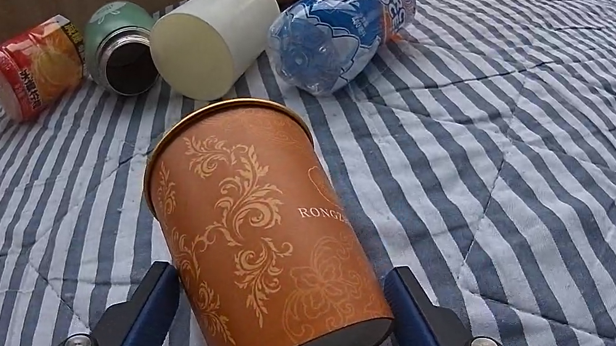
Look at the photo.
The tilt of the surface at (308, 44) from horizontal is 83°.
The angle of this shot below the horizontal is 43°.
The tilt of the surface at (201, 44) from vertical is 1°.
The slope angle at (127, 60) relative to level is 87°.
